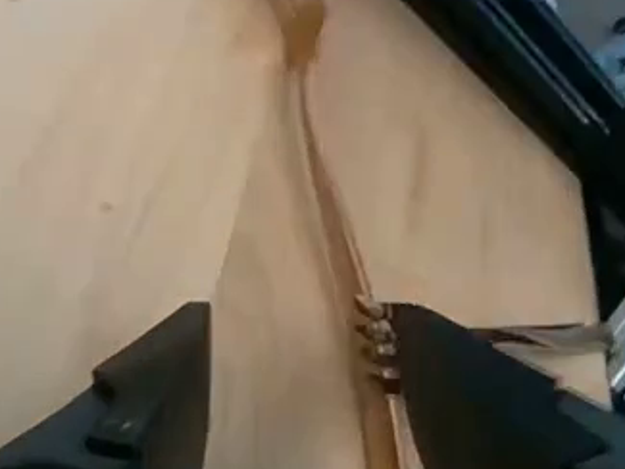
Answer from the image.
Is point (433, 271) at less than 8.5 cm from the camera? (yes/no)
no
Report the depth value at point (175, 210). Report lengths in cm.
14.3 cm
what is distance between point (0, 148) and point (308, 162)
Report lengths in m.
0.090 m
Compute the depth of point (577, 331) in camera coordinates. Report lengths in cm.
25.7 cm
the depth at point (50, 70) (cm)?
13.1 cm
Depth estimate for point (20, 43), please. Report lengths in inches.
5.0 in
